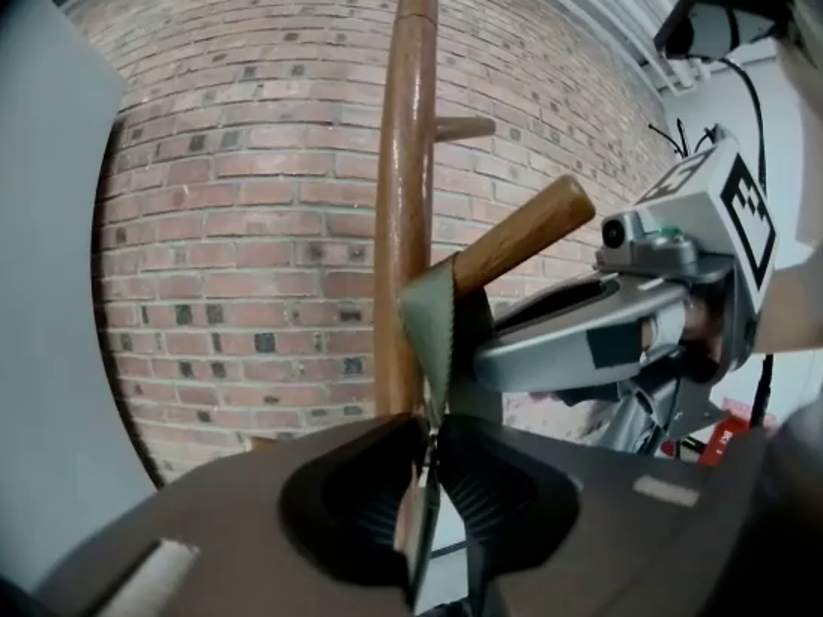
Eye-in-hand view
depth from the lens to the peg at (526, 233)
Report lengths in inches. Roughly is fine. 3 in
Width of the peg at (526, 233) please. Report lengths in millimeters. 16 mm
